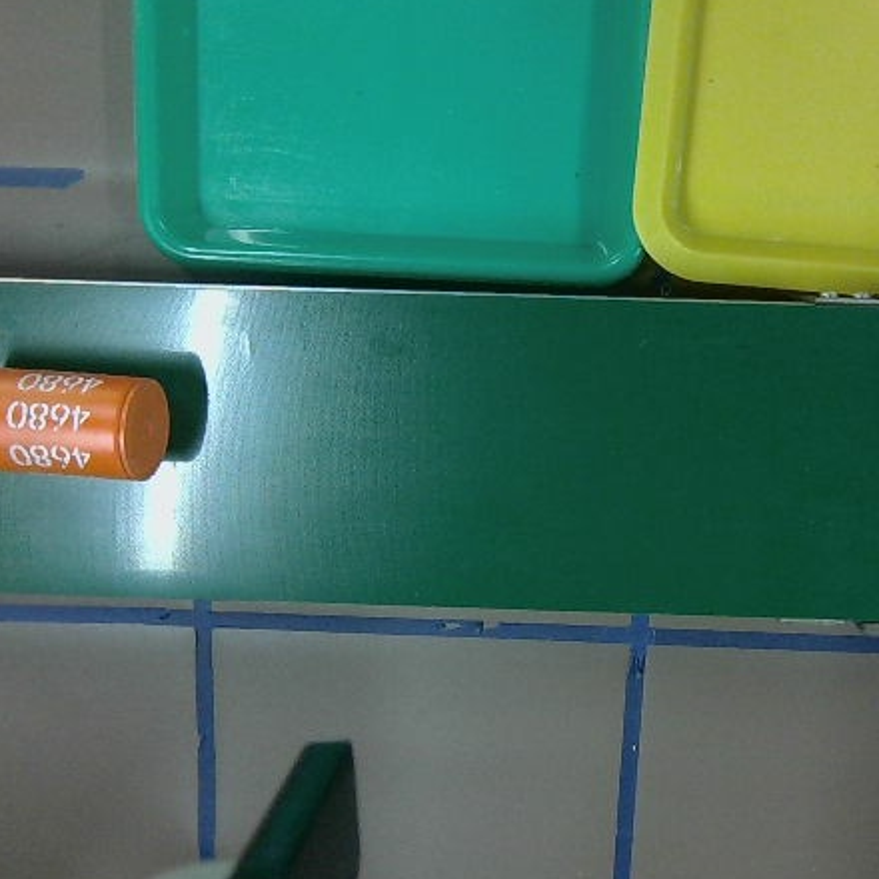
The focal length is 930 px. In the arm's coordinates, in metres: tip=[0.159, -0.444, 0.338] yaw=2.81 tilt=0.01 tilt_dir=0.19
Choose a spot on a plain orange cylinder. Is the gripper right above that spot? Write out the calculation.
Plain orange cylinder: pixel (20, 422)
Going straight down, the gripper lands at: (596, 479)
Gap right in the image ≈ -0.250 m
Gap up in the image ≈ 0.035 m
Image right, in the arm's axes = (cos(yaw), sin(yaw)) = (cos(2.81), sin(2.81)) = (-0.946, 0.326)
Image up, in the arm's axes = (-sin(yaw), cos(yaw)) = (-0.326, -0.946)
Move = gap right × image right + gap up × image up = -0.250 × (-0.946, 0.326) + 0.035 × (-0.326, -0.946) = (0.225, -0.115) m
Goal = tip + move = (0.159, -0.444) + (0.225, -0.115) = (0.384, -0.559) m
Length of the move = √(0.225² + (-0.115)²) = 0.253 m
Lined up (within 0.02 m)? 0.253 ≥ 0.02, so no
